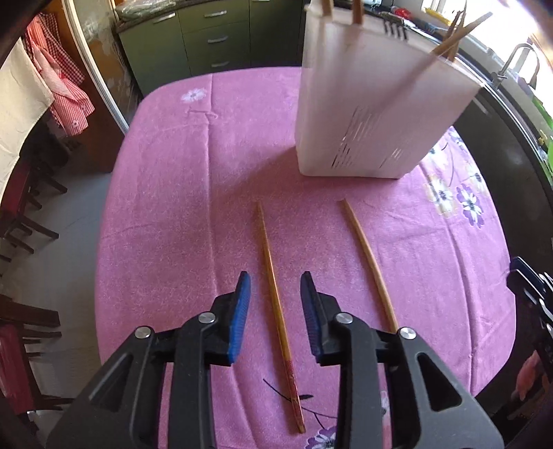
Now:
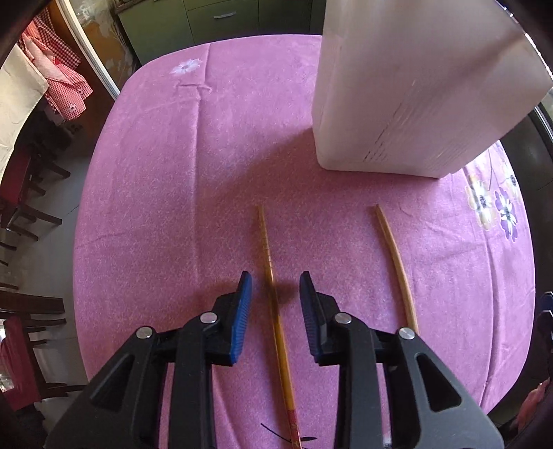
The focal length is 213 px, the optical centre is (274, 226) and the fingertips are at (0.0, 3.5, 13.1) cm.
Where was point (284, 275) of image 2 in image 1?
[277, 249]
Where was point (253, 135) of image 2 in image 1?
[251, 153]
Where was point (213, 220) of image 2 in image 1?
[224, 211]
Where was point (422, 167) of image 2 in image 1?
[380, 170]
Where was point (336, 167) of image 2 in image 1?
[313, 174]
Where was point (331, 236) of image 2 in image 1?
[310, 221]
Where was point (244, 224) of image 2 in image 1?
[247, 214]
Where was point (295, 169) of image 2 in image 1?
[283, 176]
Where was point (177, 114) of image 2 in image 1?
[190, 135]
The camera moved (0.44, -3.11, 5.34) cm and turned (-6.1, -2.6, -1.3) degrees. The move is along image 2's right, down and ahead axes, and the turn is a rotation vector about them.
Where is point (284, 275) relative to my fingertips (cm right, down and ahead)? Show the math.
In image 1: (277, 249)
Lens distortion: small
Corrected for the turn = (277, 249) rotated by (6.1, 2.6, 1.3) degrees = (286, 226)
Parallax in y = 226 - 275 = -49 px
Pixels from centre = 226 - 226 = 0 px
Depth = (focal length · move down - pixels from centre · move ahead) / parallax = (213 · (-3.11) - 0 · 5.34) / (-49) = (-662.43 - 0) / (-49) = -662.43 / (-49) = 13.5 cm
Right of the camera = (x - centre x) · depth / focal length = (284 - 274) · 13.5 / 213 = 0.6 cm
Down from the camera = (y - centre y) · depth / focal length = (275 - 226) · 13.5 / 213 = 3.1 cm
From the fingertips = (right, down, depth) - fingertips = (0.6, 3.1, 13.5) - (0.0, 3.5, 13.1) = (0.6, -0.4, 0.4) cm
Between the fingers? maybe
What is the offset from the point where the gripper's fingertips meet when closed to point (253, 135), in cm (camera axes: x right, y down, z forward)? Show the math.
In image 1: (251, 153)
Lens distortion: small
Corrected for the turn = (251, 153) rotated by (6.1, 2.6, 1.3) degrees = (262, 127)
Parallax in x = 262 - 253 = 9 px, too small to triangulate
Estimated depth ≈ 16.4 cm
Right of the camera ≈ -1.7 cm
Down from the camera ≈ -7.5 cm
From the fingertips = (right, down, depth) - fingertips = (-1.7, -7.5, 16.4) - (0.0, 3.5, 13.1) = (-1.7, -11.0, 3.3) cm
Between the fingers? no
